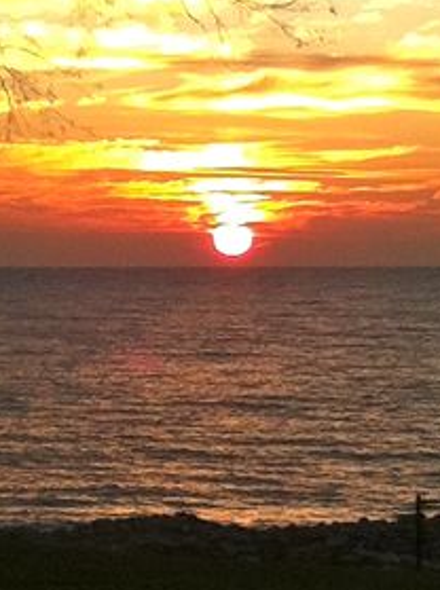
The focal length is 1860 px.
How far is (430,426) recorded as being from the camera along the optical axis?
70.5 m

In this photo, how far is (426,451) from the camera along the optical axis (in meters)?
61.8

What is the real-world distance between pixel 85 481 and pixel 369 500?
9144 mm

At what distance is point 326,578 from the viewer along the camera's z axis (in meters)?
18.5

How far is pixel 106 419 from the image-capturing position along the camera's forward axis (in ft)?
238

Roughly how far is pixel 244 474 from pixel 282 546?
21380 millimetres

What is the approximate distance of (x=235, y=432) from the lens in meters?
67.7

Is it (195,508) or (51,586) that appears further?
(195,508)

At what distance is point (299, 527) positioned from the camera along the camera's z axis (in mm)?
39220

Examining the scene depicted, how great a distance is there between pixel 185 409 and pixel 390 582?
194 feet

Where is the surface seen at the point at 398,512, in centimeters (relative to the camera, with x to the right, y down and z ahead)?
(442, 539, 4601)

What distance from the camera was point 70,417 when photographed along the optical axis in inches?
2916

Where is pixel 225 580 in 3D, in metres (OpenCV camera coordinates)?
(0.05, 2.73, 17.79)

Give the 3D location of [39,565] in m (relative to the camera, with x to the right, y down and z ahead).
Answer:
(-1.77, 2.64, 18.18)

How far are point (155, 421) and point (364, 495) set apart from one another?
2194 cm

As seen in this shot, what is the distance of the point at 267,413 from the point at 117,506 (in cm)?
2689

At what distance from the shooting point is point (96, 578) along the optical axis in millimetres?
17337

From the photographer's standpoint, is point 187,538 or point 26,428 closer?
point 187,538

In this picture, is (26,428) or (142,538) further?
(26,428)

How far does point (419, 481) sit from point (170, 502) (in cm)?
887

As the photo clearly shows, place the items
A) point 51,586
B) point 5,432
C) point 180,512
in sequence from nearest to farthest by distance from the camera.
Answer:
point 51,586 → point 180,512 → point 5,432

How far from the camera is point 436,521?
39.1 meters

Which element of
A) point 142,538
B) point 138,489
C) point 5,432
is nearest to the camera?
point 142,538
